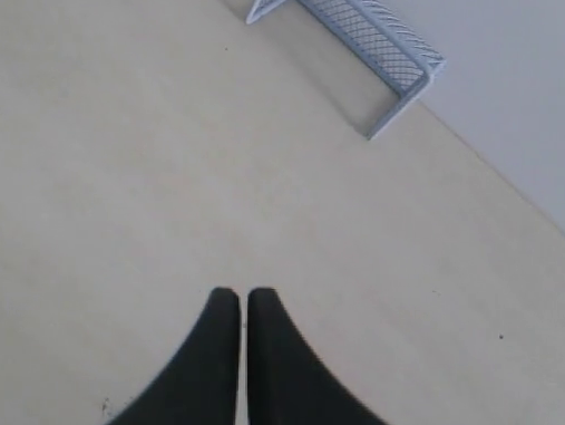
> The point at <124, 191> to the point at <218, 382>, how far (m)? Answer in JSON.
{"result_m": 0.434}
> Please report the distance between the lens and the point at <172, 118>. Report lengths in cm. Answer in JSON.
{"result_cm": 53.7}
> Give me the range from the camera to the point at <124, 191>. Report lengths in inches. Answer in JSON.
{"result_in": 19.3}
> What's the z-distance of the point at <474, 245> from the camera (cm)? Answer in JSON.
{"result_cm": 60.5}
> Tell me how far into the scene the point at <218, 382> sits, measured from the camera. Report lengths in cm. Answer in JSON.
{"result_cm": 8.0}
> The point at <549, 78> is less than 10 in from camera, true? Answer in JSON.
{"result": false}
